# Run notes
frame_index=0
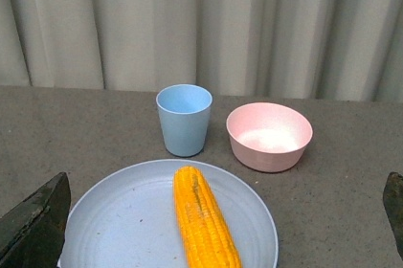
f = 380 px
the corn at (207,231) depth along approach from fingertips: 0.181 m
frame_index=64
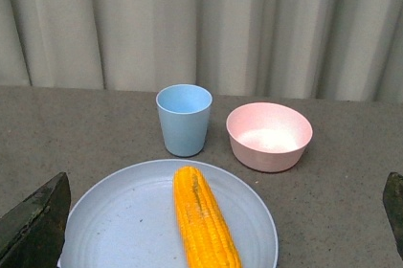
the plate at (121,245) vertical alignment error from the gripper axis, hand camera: 0.279 m down
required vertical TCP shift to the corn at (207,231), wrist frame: 0.231 m down
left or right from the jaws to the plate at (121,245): Left
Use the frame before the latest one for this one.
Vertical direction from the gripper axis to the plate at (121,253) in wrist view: Down
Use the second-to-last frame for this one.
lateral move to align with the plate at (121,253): 0.080 m to the left
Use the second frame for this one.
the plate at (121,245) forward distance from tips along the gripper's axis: 0.202 m
